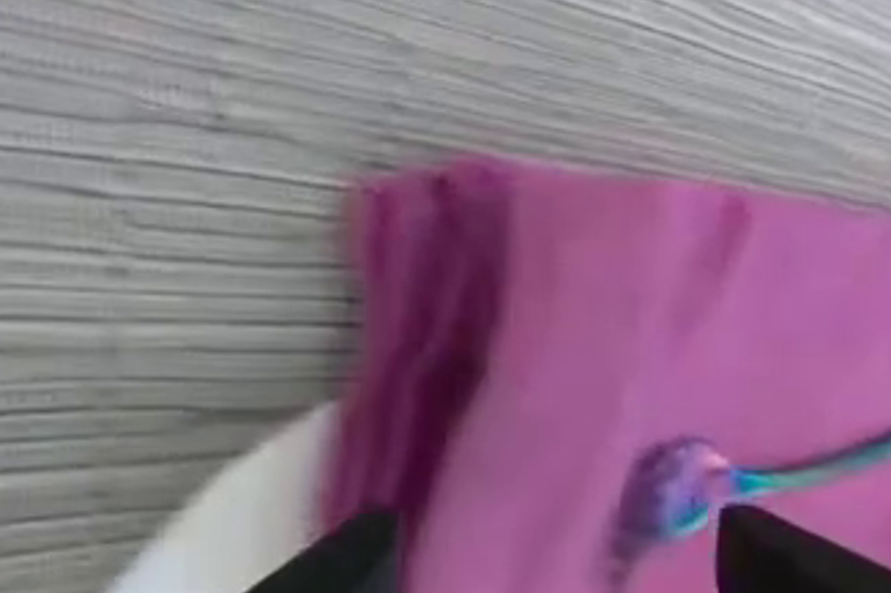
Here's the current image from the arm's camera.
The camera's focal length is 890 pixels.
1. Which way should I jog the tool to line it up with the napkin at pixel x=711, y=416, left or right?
right
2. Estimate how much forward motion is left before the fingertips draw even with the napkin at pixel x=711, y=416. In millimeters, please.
about 74 millimeters
